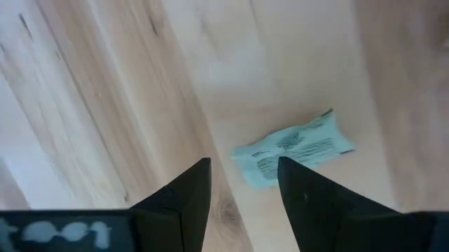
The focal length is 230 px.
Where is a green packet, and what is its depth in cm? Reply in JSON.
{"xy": [312, 143], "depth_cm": 12.6}
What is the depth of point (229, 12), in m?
0.12
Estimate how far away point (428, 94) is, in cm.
11.1
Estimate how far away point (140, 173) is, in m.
0.16
